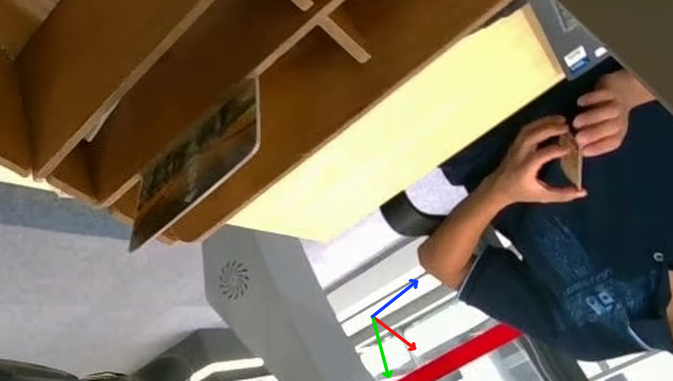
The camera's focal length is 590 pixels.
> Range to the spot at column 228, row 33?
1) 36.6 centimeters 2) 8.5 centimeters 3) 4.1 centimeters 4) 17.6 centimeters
4
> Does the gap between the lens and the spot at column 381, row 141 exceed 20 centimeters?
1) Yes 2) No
1
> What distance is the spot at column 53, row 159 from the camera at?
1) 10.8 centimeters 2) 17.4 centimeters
2
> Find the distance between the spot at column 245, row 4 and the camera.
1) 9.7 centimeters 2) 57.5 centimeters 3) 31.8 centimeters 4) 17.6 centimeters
4
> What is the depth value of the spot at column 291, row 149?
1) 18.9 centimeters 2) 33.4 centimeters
1
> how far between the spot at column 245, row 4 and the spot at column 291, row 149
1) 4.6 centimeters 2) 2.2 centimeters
1
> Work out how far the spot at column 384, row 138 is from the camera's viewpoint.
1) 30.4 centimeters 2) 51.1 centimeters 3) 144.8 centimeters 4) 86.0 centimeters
2
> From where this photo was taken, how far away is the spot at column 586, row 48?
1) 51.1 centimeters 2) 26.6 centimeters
1
